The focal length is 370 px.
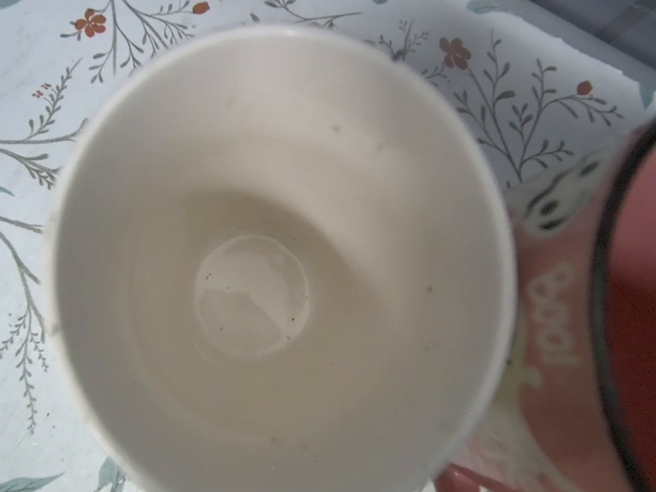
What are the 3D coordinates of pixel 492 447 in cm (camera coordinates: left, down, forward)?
(-3.4, 4.0, 8.3)

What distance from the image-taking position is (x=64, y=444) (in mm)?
128

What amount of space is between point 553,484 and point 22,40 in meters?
0.23

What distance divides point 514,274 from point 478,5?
0.21 m

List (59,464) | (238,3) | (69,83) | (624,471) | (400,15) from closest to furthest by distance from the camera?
(624,471) → (59,464) → (69,83) → (238,3) → (400,15)

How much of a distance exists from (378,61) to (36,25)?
0.18 meters

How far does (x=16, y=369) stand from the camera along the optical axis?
0.420 ft

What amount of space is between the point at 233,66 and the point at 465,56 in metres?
0.18

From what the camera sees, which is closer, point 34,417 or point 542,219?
point 542,219

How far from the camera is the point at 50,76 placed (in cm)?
15.4

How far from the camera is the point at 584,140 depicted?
0.23 m

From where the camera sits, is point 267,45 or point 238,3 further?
point 238,3

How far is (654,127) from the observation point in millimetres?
69

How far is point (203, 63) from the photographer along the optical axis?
0.07 meters

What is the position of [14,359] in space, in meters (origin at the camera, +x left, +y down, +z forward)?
(0.125, 0.042, 0.128)

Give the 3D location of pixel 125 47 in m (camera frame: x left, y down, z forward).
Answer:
(0.097, -0.088, 0.167)

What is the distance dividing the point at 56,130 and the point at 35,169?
0.062ft

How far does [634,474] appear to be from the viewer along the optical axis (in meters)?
0.06

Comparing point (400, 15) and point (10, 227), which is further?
point (400, 15)

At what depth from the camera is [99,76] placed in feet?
0.53

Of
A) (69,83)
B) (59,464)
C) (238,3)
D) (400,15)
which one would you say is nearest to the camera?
(59,464)

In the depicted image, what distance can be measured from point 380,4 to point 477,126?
0.265 ft

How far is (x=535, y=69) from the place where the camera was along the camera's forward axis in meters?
0.23
